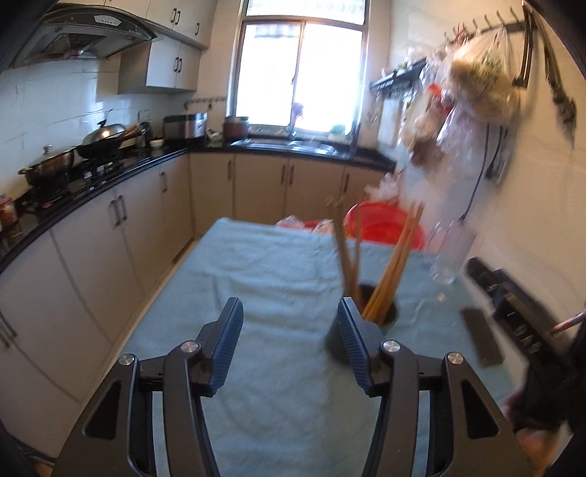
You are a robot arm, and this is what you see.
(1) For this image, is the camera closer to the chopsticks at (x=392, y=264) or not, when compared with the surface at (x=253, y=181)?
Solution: yes
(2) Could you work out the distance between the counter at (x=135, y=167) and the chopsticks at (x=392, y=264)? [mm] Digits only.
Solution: 1209
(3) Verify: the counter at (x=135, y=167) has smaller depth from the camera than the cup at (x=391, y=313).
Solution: no
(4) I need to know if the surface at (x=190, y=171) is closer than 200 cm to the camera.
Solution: yes
